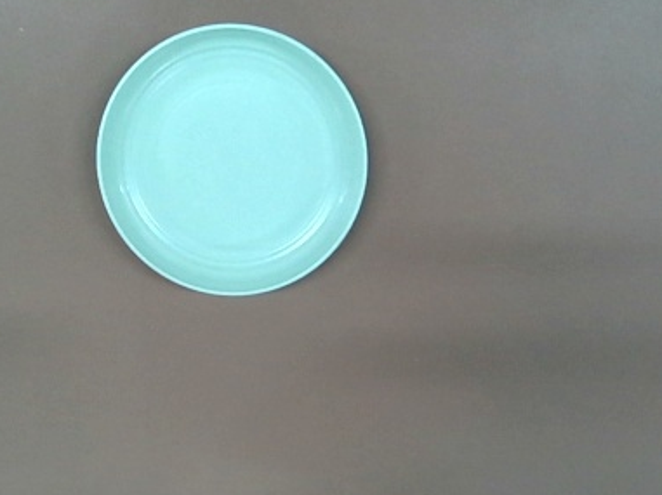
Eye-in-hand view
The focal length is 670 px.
Q: So how far away from us is the surface at (614,122) in this picture?
A: 54.0 centimeters
Q: Can you tell how far the surface at (33,311) is from the camera?
A: 53.0 centimeters
Q: What is the distance between the camera and the surface at (391,191)?
A: 53.6 centimeters
Q: the depth at the surface at (87,358)?
A: 54.4 centimeters
Q: I'd like the distance from the camera to the surface at (317,89).
A: 49.9 centimeters
